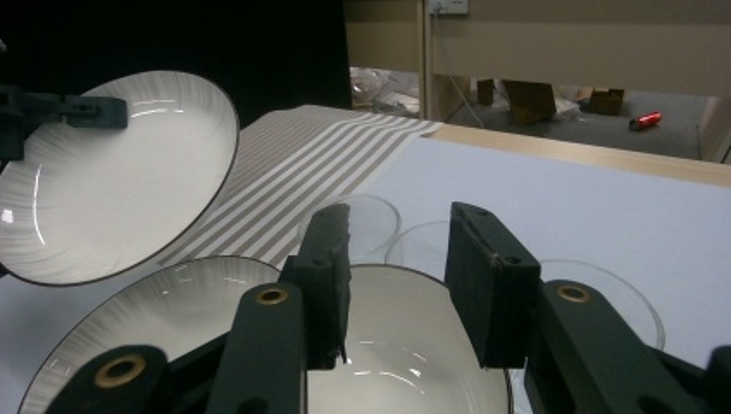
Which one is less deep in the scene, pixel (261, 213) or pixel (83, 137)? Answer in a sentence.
Pixel (83, 137) is in front.
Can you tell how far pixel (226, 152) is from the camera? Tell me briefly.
Close to 11.3 in.
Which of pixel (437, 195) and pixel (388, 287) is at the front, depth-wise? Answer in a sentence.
I'd say pixel (388, 287).
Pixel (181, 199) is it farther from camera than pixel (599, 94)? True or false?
false
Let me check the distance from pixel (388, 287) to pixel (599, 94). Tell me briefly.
About 91.5 in, straight-line.
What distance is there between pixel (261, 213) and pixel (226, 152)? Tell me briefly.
6.3 in or so.
